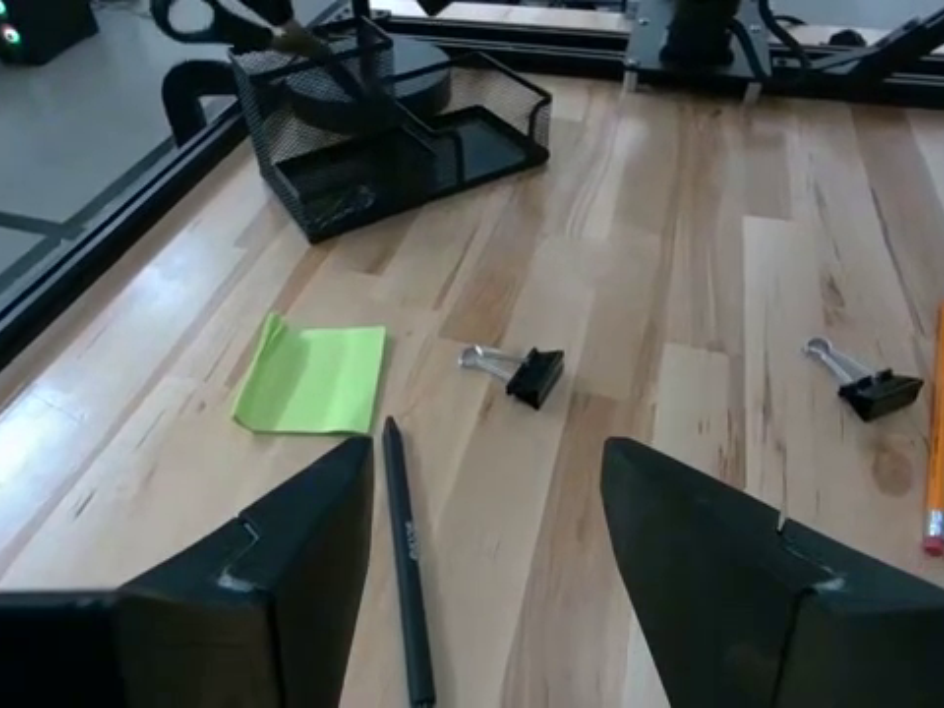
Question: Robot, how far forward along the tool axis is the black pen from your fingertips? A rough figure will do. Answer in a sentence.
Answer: Ignoring sideways offset, the black pen is ahead of the fingertips along the tool axis by 7in.

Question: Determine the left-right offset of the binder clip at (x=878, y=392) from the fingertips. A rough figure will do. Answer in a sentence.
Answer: Lining my fingers up with the binder clip at (x=878, y=392) takes a sideways move of 8in to the right.

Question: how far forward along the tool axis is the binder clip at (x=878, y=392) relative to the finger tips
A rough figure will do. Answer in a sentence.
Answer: The remaining forward travel before the fingers are even with the binder clip at (x=878, y=392) is 8in.

